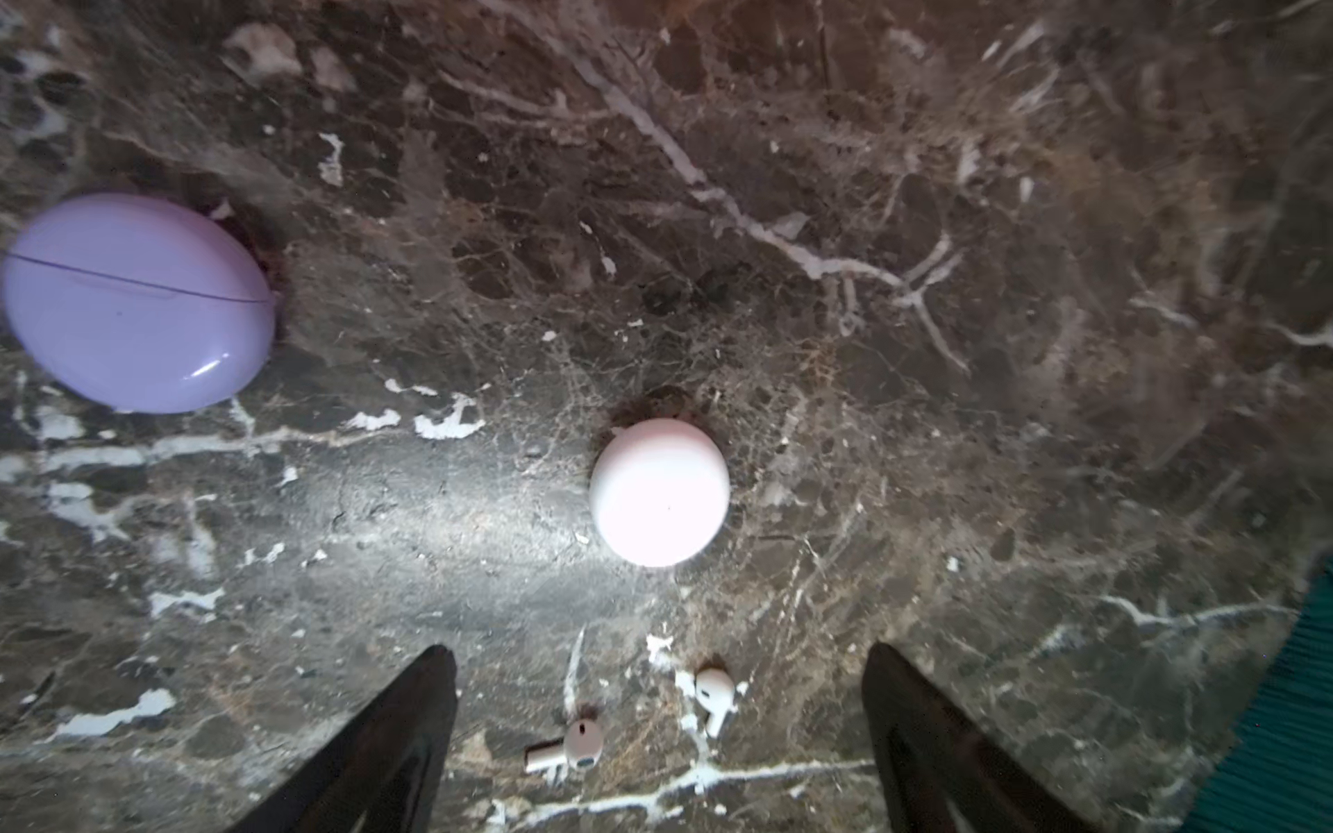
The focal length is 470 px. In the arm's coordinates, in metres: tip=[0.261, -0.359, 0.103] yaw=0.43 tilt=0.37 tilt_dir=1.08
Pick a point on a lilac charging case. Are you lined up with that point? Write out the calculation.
Lilac charging case: at (136, 293)
Spot straight below the gripper: (596, 515)
Gap right in the picture ≈ -0.106 m
Gap up in the picture ≈ 0.071 m
Picture right, in the arm's axes = (cos(yaw), sin(yaw)) = (cos(0.43), sin(0.43)) = (0.909, 0.417)
Picture up, in the arm's axes = (-sin(yaw), cos(yaw)) = (-0.417, 0.909)
Move = gap right × picture right + gap up × picture up = -0.106 × (0.909, 0.417) + 0.071 × (-0.417, 0.909) = (-0.126, 0.020) m
New position = tip + move = (0.261, -0.359) + (-0.126, 0.020) = (0.135, -0.339) m
Distance to move = √((-0.126)² + 0.020²) = 0.128 m
Lined up (within 0.02 m)? 0.128 ≥ 0.02, so no
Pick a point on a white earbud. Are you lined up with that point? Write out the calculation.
White earbud: at (715, 689)
Spot straight below the gripper: (596, 515)
Gap right in the picture ≈ 0.048 m
Gap up in the picture ≈ -0.085 m
Picture right, in the arm's axes = (cos(yaw), sin(yaw)) = (cos(0.43), sin(0.43)) = (0.909, 0.417)
Picture up, in the arm's axes = (-sin(yaw), cos(yaw)) = (-0.417, 0.909)
Move = gap right × picture right + gap up × picture up = 0.048 × (0.909, 0.417) + (-0.085) × (-0.417, 0.909) = (0.079, -0.057) m
New position = tip + move = (0.261, -0.359) + (0.079, -0.057) = (0.340, -0.416) m
Distance to move = √(0.079² + (-0.057)²) = 0.097 m
Lined up (within 0.02 m)? 0.097 ≥ 0.02, so no
